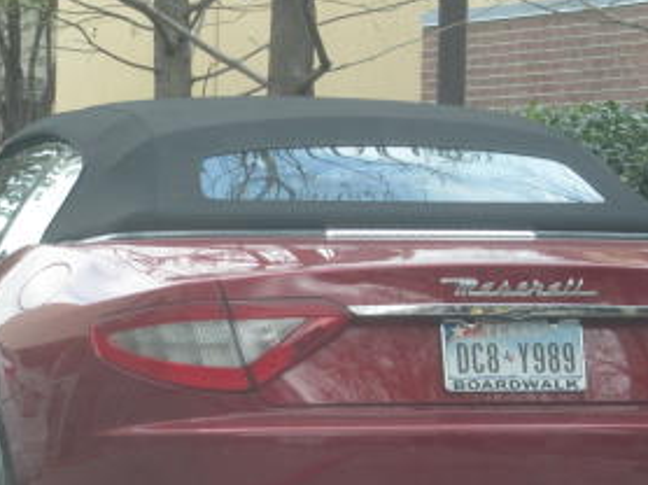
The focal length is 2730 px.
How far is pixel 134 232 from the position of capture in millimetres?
6571

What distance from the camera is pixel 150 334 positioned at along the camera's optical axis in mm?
6033

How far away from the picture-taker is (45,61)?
134 ft

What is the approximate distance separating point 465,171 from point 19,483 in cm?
150

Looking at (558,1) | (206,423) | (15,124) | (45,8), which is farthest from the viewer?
(15,124)

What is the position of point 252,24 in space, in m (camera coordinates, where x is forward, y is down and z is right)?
(25.02, -2.00, -0.65)

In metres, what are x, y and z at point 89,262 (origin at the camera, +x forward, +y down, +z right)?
(6.31, 0.05, -0.54)

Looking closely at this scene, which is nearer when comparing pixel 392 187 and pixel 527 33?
pixel 392 187

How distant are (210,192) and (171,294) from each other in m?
0.73

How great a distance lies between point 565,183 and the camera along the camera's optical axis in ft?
23.3

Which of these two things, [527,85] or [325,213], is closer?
[325,213]

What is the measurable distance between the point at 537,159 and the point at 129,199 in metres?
1.17

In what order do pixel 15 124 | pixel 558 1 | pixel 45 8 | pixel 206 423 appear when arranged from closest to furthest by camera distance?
pixel 206 423 < pixel 558 1 < pixel 45 8 < pixel 15 124

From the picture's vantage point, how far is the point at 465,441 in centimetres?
600

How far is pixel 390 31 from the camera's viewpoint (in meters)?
24.4

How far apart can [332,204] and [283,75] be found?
13.3 ft

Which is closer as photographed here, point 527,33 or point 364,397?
point 364,397

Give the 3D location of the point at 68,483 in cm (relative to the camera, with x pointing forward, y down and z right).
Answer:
(609, 54, -57)

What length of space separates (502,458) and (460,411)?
0.14m

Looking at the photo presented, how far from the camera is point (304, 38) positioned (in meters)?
10.7

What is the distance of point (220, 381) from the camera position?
599 cm

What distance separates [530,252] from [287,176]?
83 cm

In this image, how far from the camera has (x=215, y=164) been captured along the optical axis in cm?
684
